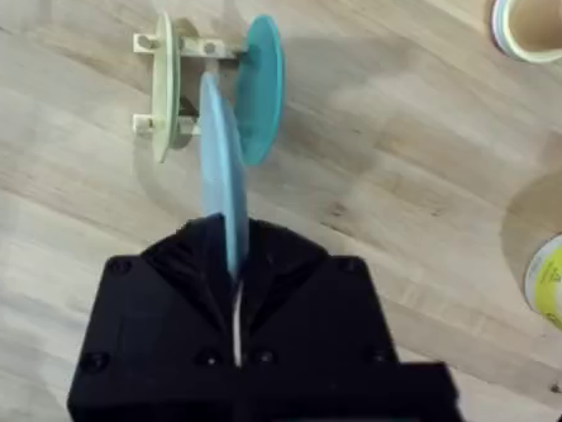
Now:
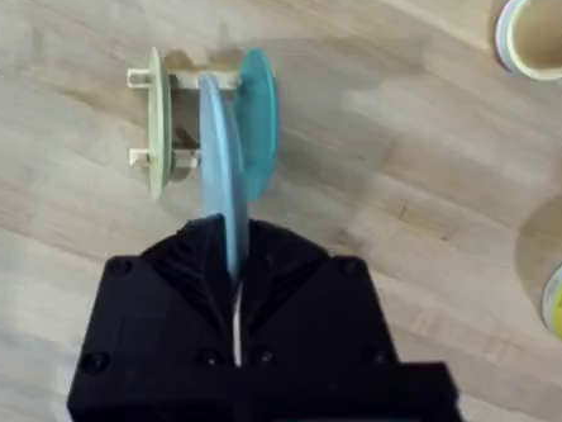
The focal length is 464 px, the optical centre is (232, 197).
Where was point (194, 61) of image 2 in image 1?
[198, 29]
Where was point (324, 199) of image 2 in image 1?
[321, 172]
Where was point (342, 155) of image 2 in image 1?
[340, 129]
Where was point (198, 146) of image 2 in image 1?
[198, 114]
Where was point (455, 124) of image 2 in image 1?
[449, 103]
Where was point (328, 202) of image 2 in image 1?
[324, 174]
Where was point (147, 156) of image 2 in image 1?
[150, 121]
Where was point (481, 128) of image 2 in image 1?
[474, 108]
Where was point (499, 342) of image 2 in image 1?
[482, 317]
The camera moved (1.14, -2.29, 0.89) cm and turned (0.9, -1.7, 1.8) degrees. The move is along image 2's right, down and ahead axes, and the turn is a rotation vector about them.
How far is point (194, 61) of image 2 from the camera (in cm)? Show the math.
Same point in image 1: (198, 29)
Lens distortion: small
With the camera's turn undone = (198, 29) rotated by (-0.9, 1.7, -1.8) degrees = (207, 38)
Parallax in y = 38 − 61 = -23 px
Pixels from centre = 38 − 197 = -159 px
Depth = (focal length × move down − pixels from centre × move ahead) ÷ parallax = (464 × (-2.29) − (-159) × 0.89) ÷ (-23) = (-1062.56 − (-141.51)) ÷ (-23) = -921.05 ÷ (-23) = 40.0 cm
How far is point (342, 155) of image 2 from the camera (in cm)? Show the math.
Same point in image 1: (340, 129)
Lens distortion: small
With the camera's turn undone = (340, 129) rotated by (-0.9, 1.7, -1.8) degrees = (352, 132)
Parallax in y = 132 − 155 = -23 px
Pixels from centre = 132 − 197 = -65 px
Depth = (focal length × move down − pixels from centre × move ahead) ÷ parallax = (464 × (-2.29) − (-65) × 0.89) ÷ (-23) = (-1062.56 − (-57.85)) ÷ (-23) = -1004.71 ÷ (-23) = 43.7 cm
